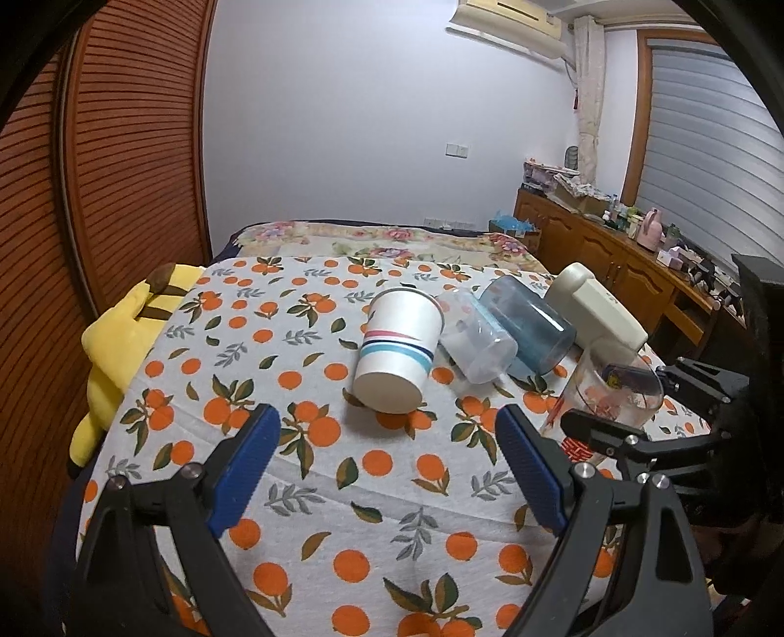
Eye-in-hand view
Quick check: width of the striped paper cup located at (397, 355)?
A: 6cm
B: 4cm
-> A
Check the length of the striped paper cup located at (397, 355).
A: 15cm
B: 11cm
-> B
Need to know the nearer one: the striped paper cup located at (397, 355) or the wooden cabinet located at (613, 255).
A: the striped paper cup
B: the wooden cabinet
-> A
Kindly provide the distance between the striped paper cup located at (397, 355) and the wooden cabinet located at (613, 255).
A: 169cm
B: 282cm
-> A
